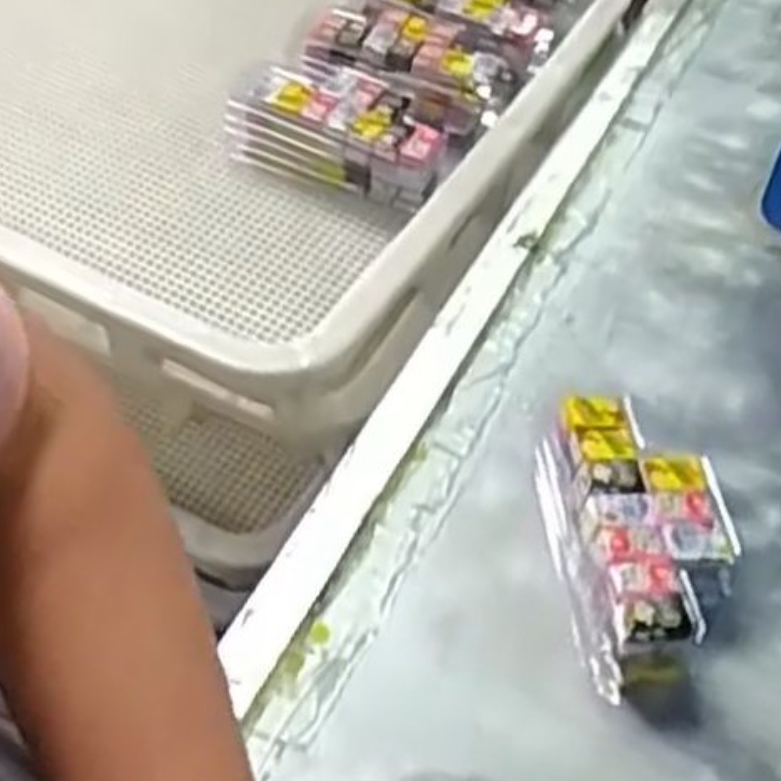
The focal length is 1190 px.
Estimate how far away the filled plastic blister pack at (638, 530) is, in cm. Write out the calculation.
Edges: (591, 394), (679, 680)
True size: about 12.8 cm
Size in pixels = sqrt((679 - 591)^2 + (680 - 394)^2) = 299 px
Distance = focal length * true size / size in pixels = 1190 * 12.8 / 299 = 50.9 cm
